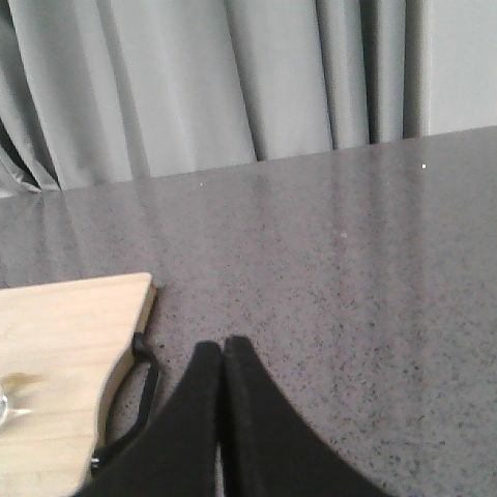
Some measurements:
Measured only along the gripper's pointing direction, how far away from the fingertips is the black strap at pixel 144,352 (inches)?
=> Roughly 7.7 in.
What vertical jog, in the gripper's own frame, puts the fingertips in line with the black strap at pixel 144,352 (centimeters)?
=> You'd move 12.1 cm down.
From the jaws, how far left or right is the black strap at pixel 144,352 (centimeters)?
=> Probably 5.3 cm left.
